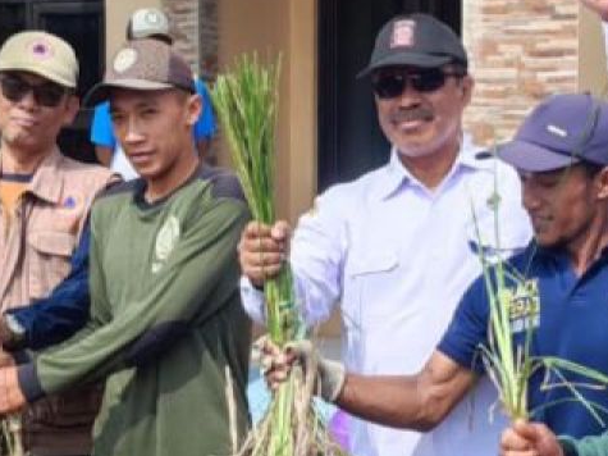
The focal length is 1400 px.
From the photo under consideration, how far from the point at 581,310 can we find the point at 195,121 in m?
1.14

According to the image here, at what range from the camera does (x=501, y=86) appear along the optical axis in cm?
538

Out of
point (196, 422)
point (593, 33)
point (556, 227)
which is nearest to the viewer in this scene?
point (556, 227)

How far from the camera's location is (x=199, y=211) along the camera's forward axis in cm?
327

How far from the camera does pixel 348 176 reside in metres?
9.07

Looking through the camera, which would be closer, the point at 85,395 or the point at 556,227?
the point at 556,227

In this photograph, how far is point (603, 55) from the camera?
17.5ft

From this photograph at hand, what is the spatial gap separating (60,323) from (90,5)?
610 centimetres

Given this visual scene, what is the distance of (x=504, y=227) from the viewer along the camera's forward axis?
3.03 metres

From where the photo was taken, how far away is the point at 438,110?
3.03 m

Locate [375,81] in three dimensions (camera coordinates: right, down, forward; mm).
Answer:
(156, -319, 3040)

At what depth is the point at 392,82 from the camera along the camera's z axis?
3023mm

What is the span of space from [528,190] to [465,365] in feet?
1.30

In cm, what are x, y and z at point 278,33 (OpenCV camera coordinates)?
(-16, -122, 889)

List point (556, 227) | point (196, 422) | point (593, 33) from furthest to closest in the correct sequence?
point (593, 33) > point (196, 422) > point (556, 227)

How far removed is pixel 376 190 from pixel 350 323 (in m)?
0.30

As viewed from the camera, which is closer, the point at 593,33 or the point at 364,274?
the point at 364,274

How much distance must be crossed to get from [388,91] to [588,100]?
507 millimetres

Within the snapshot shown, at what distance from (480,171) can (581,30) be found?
88.7 inches

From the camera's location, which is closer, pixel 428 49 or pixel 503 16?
pixel 428 49

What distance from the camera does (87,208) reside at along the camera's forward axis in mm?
3746

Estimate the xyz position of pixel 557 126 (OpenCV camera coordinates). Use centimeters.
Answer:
(48, -20, 265)

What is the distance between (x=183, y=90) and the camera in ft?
10.8
